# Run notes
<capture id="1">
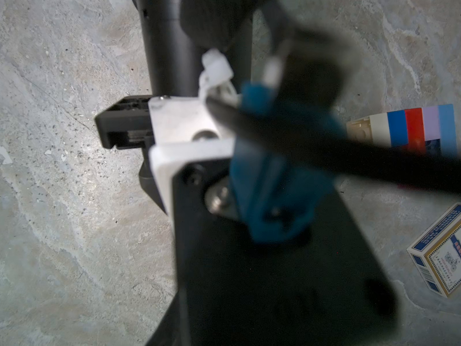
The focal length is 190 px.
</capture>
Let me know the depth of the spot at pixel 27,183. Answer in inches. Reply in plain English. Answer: In this image, the depth of the spot at pixel 27,183 is roughly 6.5 inches.
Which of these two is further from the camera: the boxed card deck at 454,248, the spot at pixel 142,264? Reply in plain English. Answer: As for the boxed card deck at 454,248 and the spot at pixel 142,264, the farther away is the boxed card deck at 454,248.
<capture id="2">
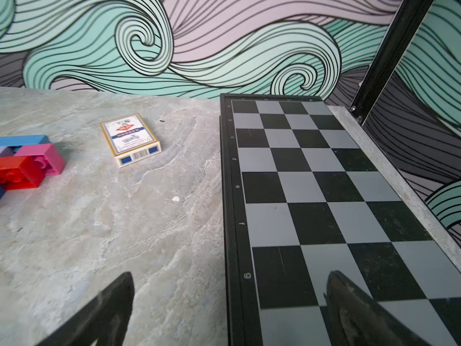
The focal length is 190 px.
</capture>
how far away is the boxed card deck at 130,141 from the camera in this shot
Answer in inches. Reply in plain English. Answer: The boxed card deck at 130,141 sits 10.2 inches from the camera.
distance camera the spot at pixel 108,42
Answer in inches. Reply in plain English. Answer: From the lens, the spot at pixel 108,42 is about 14.7 inches away.
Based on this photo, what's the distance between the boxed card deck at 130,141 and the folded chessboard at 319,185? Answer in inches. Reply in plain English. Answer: distance from the boxed card deck at 130,141 to the folded chessboard at 319,185 is roughly 9.5 inches
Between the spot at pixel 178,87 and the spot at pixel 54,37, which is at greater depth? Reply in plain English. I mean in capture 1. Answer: Of the spot at pixel 178,87 and the spot at pixel 54,37, the one sitting further away is the spot at pixel 54,37.
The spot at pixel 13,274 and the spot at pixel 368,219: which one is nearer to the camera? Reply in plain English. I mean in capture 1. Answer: The nearer to the camera, of the spot at pixel 13,274 and the spot at pixel 368,219, is the spot at pixel 13,274.
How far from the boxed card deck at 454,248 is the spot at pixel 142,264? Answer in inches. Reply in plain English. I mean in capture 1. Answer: The distance separating the spot at pixel 142,264 and the boxed card deck at 454,248 is roughly 13.5 inches.
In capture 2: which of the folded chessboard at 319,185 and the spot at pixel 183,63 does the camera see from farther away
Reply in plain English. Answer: Comparing how far the folded chessboard at 319,185 and the spot at pixel 183,63 are from the camera, the farther is the spot at pixel 183,63.
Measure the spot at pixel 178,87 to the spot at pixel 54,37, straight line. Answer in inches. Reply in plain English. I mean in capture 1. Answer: The distance of the spot at pixel 178,87 from the spot at pixel 54,37 is about 6.4 inches.
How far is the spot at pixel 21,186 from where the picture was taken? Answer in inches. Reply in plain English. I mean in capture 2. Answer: The distance from the camera to the spot at pixel 21,186 is 8.5 inches.
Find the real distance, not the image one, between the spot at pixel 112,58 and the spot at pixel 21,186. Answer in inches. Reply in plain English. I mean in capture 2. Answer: The spot at pixel 112,58 and the spot at pixel 21,186 sit about 11.5 inches from each other.
